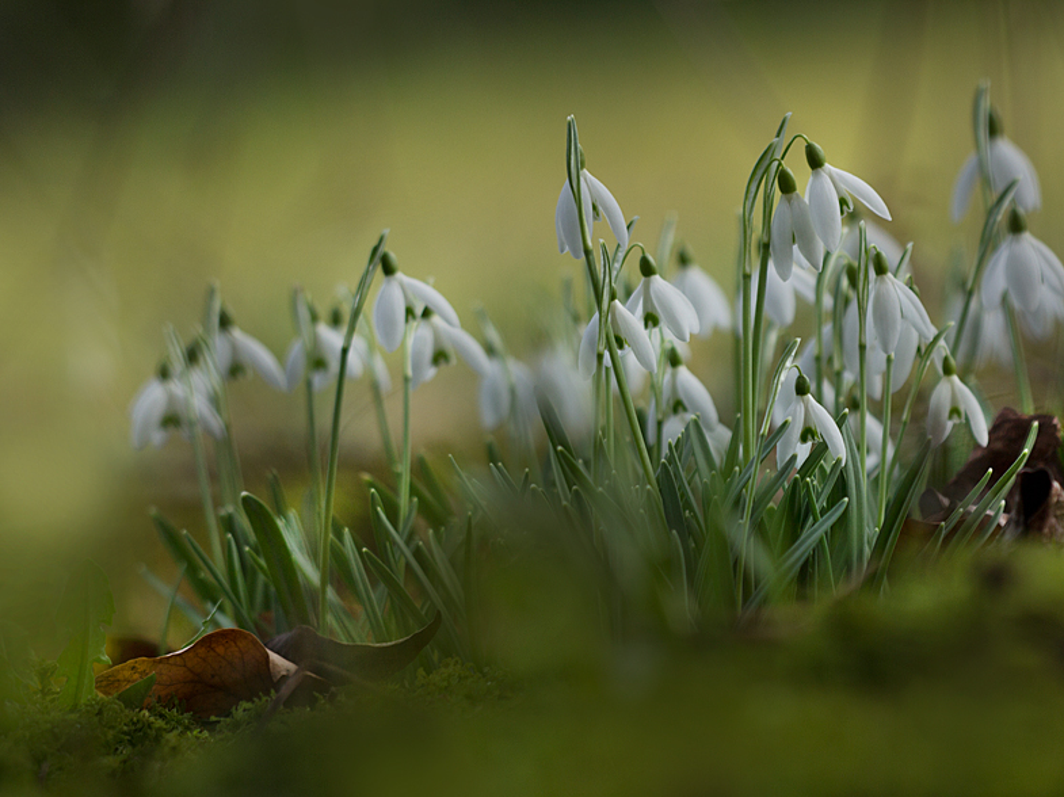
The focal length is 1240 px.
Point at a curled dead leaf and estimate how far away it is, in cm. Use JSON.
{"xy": [203, 674], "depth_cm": 33.2}
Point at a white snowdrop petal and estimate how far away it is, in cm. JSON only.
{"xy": [824, 208], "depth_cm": 33.0}
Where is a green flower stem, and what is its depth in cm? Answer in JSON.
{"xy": [335, 427], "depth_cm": 34.5}
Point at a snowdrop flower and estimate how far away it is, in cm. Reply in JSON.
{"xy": [1028, 279], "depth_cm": 39.8}
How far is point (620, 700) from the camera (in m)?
0.21
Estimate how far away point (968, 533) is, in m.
0.35
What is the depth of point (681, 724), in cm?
20.4
